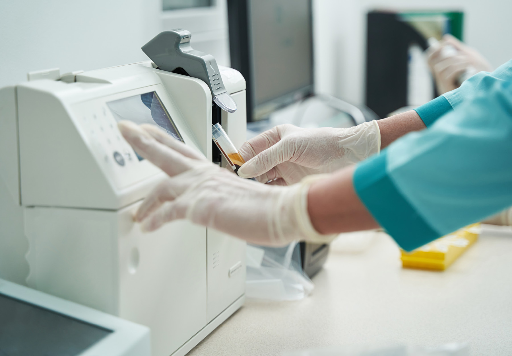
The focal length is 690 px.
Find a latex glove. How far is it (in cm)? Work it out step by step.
Pixel: (218, 195)
Endpoints: (118, 126), (330, 239)
Size in pixels = sqrt((330 - 118)**2 + (239 - 126)**2) = 240 px
Physical size ~ 19.9 cm
Depth = focal length * physical size / size in pixels = 690 * 19.9 / 240 = 57.2 cm
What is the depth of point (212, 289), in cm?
69.5
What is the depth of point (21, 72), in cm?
73.0
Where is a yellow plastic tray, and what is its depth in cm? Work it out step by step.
Pixel: (441, 250)
Endpoints: (402, 266), (479, 232)
Size in pixels = sqrt((479 - 402)**2 + (266 - 232)**2) = 84 px
Physical size ~ 10.8 cm
Depth = focal length * physical size / size in pixels = 690 * 10.8 / 84 = 88.7 cm
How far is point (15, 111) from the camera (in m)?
0.59
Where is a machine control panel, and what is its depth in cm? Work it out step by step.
Pixel: (111, 137)
Endpoints: (92, 152), (171, 101)
Size in pixels = sqrt((171 - 92)**2 + (152 - 101)**2) = 94 px
Physical size ~ 8.1 cm
Depth = focal length * physical size / size in pixels = 690 * 8.1 / 94 = 59.5 cm
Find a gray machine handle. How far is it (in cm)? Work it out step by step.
Pixel: (190, 61)
Endpoints: (155, 36), (236, 103)
Size in pixels = sqrt((236 - 155)**2 + (103 - 36)**2) = 105 px
Physical size ~ 10.4 cm
Depth = focal length * physical size / size in pixels = 690 * 10.4 / 105 = 68.3 cm
